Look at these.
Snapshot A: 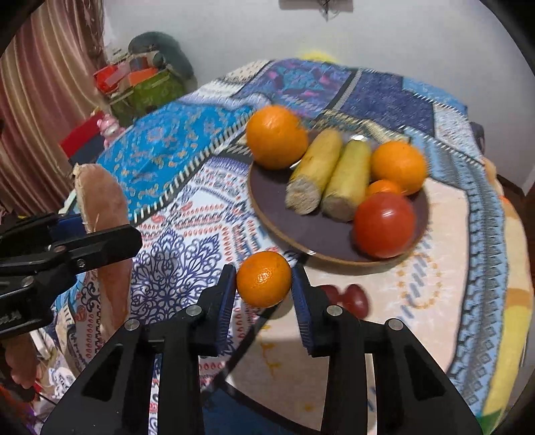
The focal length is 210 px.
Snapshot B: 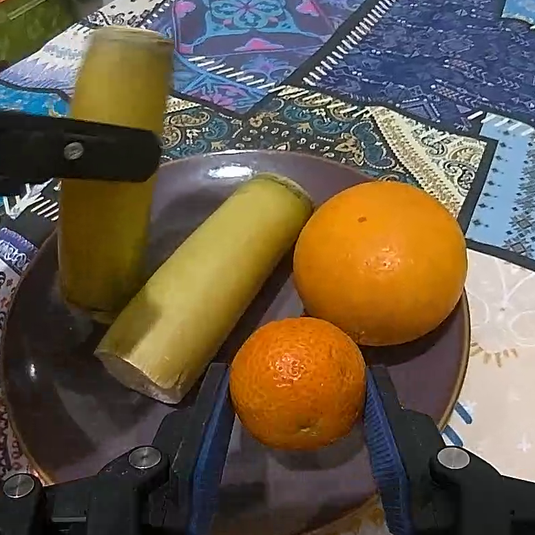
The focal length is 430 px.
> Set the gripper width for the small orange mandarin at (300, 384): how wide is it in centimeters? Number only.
3.6
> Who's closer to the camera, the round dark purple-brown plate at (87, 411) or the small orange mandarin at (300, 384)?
small orange mandarin
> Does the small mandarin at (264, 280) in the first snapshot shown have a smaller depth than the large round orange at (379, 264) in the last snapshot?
yes
